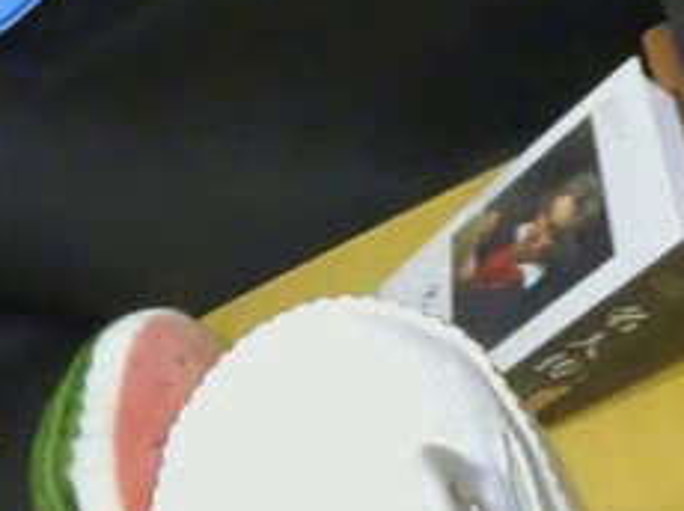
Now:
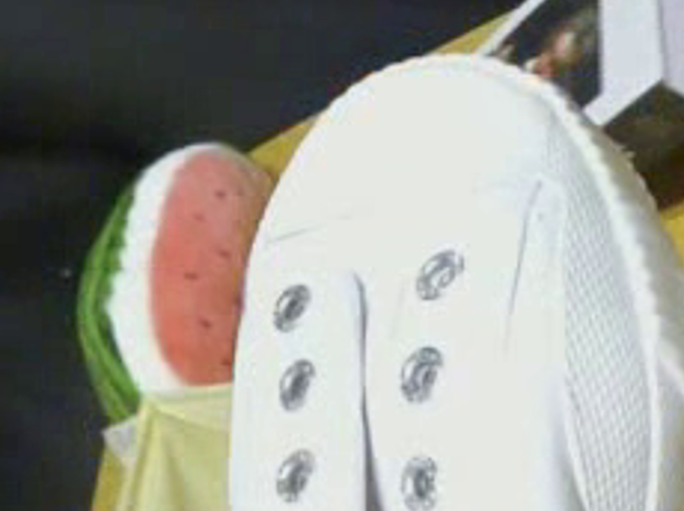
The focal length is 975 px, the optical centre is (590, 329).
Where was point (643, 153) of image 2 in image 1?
[654, 308]
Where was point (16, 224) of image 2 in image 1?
out of view
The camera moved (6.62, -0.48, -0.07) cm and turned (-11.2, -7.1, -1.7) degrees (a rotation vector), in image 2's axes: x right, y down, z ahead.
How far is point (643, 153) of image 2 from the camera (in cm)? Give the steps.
Same point in image 1: (654, 308)
Lens distortion: too large to triangulate
Depth by eye ≈ 46.6 cm
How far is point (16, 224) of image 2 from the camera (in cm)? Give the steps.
Same point in image 1: out of view, so can't triangulate
Depth by eye ≈ 93.0 cm
